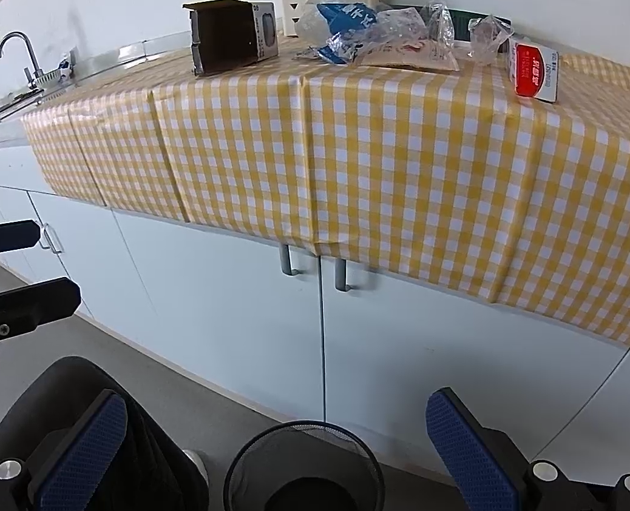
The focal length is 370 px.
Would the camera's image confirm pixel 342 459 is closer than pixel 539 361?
No

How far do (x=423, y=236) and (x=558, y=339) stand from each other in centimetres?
20.9

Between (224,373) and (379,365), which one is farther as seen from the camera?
(224,373)

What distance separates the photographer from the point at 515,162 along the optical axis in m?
0.254

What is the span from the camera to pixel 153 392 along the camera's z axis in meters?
0.908

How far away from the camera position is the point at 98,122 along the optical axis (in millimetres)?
426

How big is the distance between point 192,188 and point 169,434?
0.688 metres

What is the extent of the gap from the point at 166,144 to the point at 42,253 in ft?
2.793

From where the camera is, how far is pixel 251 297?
1.864 feet

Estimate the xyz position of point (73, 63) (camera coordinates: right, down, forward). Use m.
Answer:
(-0.941, -0.812, 1.139)

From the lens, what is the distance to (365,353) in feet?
1.724

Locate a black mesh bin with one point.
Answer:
(304, 489)

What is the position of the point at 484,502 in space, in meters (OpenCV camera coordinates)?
(0.045, 0.061, 0.073)

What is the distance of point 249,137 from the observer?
34.7 cm

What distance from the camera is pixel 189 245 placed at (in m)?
0.560

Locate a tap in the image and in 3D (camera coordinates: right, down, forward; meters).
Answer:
[33,57], at (-1.069, -0.822, 1.009)

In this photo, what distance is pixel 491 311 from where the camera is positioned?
1.246 ft

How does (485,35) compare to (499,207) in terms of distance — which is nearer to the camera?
(499,207)

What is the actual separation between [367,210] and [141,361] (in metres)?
0.924
